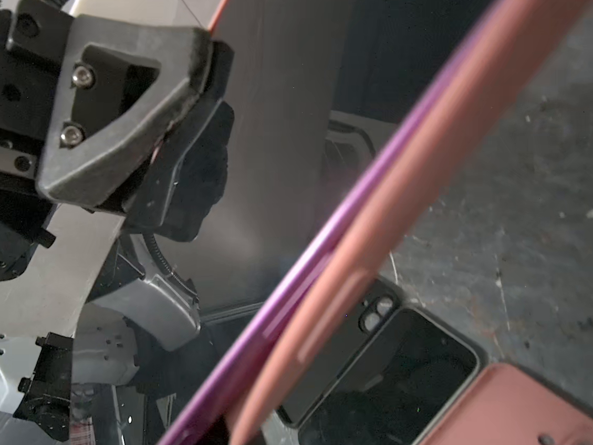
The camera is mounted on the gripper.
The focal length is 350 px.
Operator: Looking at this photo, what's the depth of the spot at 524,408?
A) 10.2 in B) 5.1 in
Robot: A) 10.2 in
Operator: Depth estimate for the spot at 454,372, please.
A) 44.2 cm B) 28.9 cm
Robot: B) 28.9 cm
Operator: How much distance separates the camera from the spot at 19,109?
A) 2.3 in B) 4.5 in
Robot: B) 4.5 in
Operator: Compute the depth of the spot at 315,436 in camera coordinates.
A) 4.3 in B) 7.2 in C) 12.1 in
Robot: C) 12.1 in
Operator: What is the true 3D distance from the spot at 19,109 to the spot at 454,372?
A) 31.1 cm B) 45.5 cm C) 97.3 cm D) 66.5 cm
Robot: A) 31.1 cm
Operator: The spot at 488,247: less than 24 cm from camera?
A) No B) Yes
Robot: A) No
